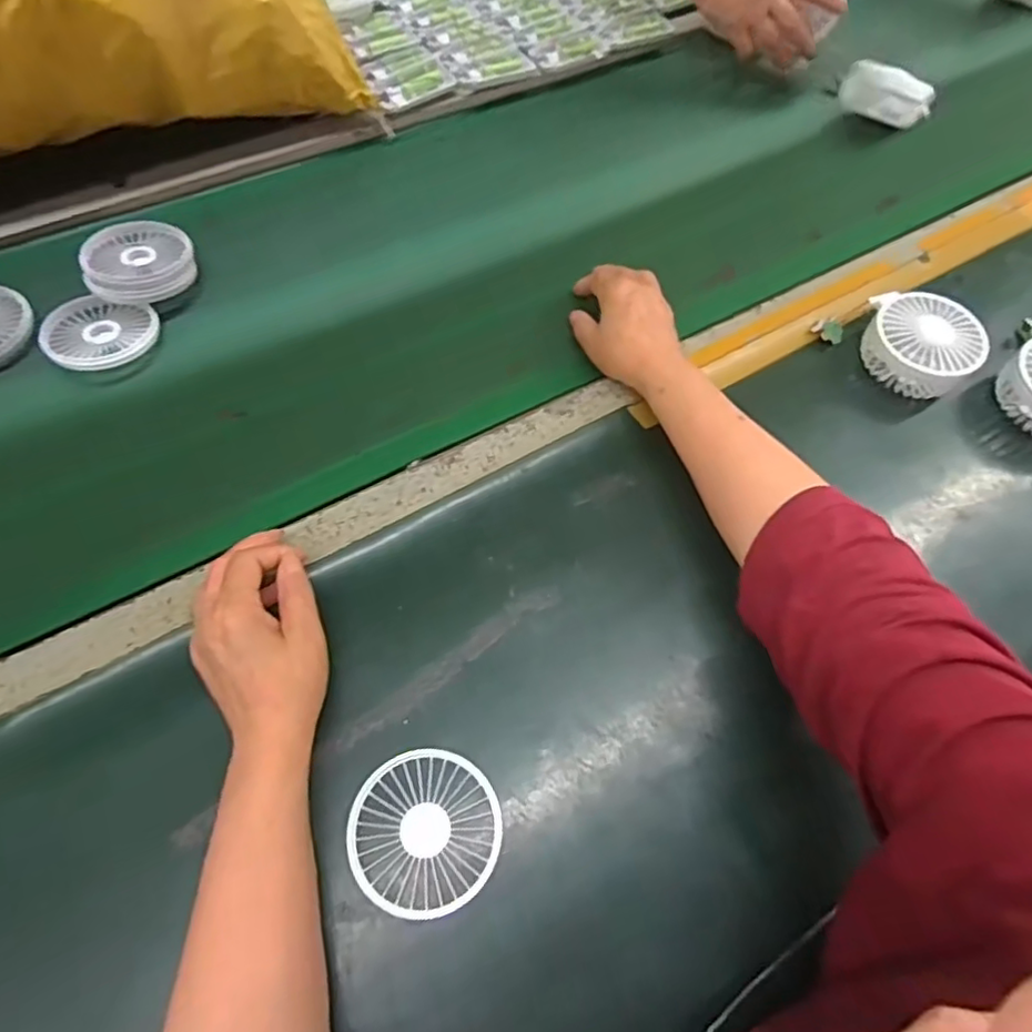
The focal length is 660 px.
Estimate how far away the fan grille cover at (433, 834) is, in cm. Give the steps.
Opposite edges: (423, 748), (423, 920)
Actual span ≈ 10.4 cm
Apparent span = 920 - 748 = 172 px
Distance from the camera = focal length * actual span / apparent span = 660 * 10.4 / 172 = 39.9 cm
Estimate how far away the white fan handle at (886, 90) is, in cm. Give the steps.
Opposite edges: (841, 81), (930, 111)
Actual span ≈ 10.2 cm
Apparent span = sqrt((930 - 841)^2 + (111 - 81)^2) = 94 px
Distance from the camera = focal length * actual span / apparent span = 660 * 10.2 / 94 = 71.6 cm
